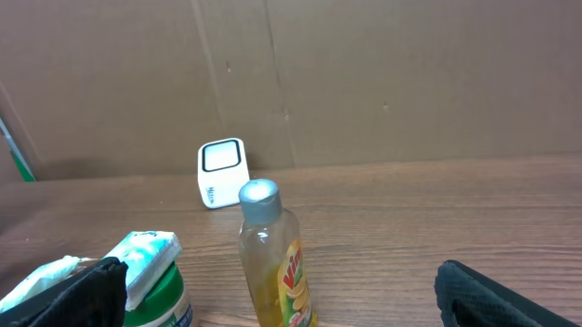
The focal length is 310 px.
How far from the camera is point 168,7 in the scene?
59.4 centimetres

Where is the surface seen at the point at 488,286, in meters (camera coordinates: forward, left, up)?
(0.074, -0.048, -0.030)

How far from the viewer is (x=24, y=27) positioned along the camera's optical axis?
702mm

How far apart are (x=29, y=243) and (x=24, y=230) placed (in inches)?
2.95

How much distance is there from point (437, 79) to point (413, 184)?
18.9 centimetres

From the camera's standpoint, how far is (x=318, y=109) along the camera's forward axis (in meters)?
0.605

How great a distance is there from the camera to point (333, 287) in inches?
13.47

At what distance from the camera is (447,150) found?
576 millimetres

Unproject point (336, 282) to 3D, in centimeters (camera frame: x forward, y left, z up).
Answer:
(34.8, -5.1, -13.4)

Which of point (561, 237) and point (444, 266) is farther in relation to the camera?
point (561, 237)

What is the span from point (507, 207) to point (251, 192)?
378 millimetres

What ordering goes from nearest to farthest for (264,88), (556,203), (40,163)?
(556,203)
(264,88)
(40,163)

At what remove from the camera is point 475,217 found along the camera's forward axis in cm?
41.3

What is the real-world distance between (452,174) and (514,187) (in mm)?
91

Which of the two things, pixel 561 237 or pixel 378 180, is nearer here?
pixel 561 237

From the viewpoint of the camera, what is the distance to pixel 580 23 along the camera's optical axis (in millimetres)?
456

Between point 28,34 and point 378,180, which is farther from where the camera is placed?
point 28,34

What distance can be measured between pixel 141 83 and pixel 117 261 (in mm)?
688

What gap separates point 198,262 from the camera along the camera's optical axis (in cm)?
42.0

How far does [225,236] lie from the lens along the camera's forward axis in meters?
0.469

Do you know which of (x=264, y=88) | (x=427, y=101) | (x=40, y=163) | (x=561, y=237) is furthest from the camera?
(x=40, y=163)

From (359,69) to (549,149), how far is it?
357 millimetres

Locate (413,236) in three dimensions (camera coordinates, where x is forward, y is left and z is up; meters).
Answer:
(0.398, -0.157, -0.094)
